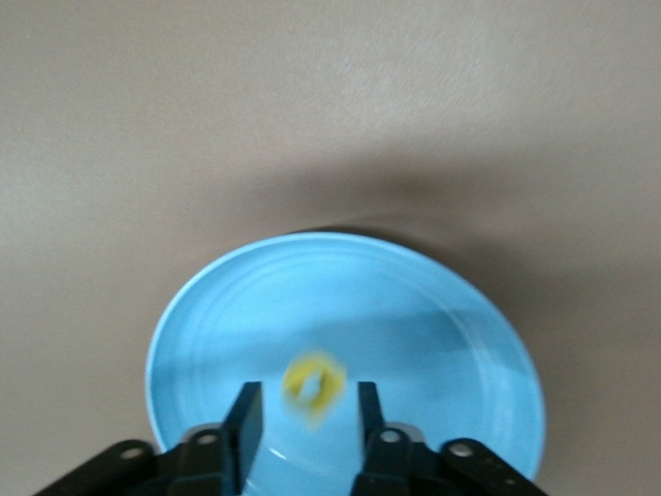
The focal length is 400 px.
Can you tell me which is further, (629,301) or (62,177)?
(62,177)

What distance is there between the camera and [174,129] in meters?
0.193

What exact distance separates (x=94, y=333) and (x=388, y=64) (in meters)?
0.218

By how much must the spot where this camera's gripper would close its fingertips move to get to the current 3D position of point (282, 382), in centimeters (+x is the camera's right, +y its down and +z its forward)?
(-1.7, 0.8, 5.2)

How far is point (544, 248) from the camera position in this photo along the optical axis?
0.180 meters

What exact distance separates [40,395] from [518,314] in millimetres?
290

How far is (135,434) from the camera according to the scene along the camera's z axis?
0.251 metres

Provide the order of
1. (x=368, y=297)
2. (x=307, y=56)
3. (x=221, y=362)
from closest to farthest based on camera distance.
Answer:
(x=307, y=56) → (x=368, y=297) → (x=221, y=362)

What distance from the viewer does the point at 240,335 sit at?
0.211 meters

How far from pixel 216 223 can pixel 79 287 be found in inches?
3.78

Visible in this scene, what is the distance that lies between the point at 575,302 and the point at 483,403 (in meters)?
0.065

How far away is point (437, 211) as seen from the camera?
0.601 feet

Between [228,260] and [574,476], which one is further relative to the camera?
[574,476]

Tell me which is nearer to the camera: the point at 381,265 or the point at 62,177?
the point at 381,265

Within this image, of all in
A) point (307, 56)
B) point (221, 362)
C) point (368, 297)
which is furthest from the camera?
point (221, 362)

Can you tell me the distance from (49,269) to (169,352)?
90 millimetres

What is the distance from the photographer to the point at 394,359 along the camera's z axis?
0.662 feet

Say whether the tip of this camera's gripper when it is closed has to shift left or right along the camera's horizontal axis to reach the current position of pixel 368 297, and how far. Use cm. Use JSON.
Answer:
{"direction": "right", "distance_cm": 2.7}

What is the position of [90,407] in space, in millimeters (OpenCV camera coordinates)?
(-154, 98, 251)

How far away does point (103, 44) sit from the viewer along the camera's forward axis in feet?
0.612

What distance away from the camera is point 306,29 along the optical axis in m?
0.171

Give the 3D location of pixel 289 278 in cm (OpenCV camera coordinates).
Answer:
(-2.2, 1.3, 19.6)

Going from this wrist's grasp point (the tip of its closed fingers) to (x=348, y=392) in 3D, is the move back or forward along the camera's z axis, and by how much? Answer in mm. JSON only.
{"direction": "forward", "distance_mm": 48}

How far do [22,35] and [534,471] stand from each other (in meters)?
0.320

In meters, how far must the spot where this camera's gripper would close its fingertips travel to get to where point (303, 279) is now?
0.059

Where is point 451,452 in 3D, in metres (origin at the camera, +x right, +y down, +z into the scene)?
(0.032, 0.054, 0.107)

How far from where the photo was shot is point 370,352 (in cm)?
20.3
